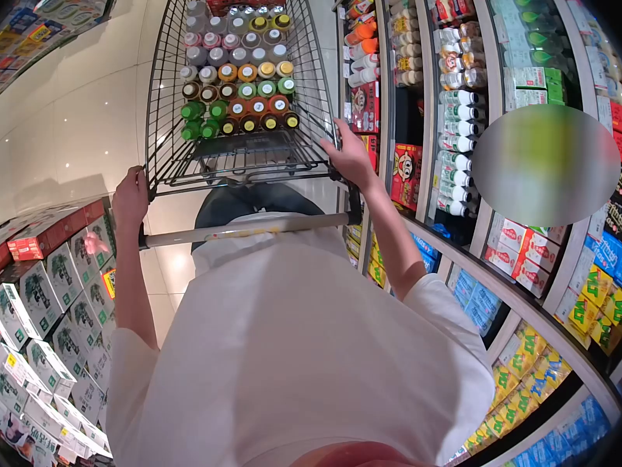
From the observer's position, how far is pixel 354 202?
1.729 ft

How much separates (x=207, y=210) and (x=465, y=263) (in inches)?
27.79

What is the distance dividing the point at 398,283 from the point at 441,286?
12.4 centimetres

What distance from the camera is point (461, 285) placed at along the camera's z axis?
1.996 feet

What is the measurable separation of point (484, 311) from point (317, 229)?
521 mm

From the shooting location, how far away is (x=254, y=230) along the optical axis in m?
0.48

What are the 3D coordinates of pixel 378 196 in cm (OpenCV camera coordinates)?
(13.4, -7.3, 45.9)

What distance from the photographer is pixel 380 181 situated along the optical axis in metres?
0.48

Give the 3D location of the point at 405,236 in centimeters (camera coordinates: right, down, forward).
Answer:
(18.5, 0.5, 44.7)

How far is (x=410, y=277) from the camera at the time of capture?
16.98 inches

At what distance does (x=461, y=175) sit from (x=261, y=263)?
624mm

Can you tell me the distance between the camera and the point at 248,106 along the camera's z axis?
676 millimetres

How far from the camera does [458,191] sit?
630mm

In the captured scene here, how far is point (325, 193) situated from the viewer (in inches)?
69.20

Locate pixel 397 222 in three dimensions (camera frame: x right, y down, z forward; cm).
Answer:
(17.1, -2.2, 45.1)

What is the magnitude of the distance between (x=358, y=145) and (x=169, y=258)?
1349 millimetres

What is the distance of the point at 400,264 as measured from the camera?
440mm
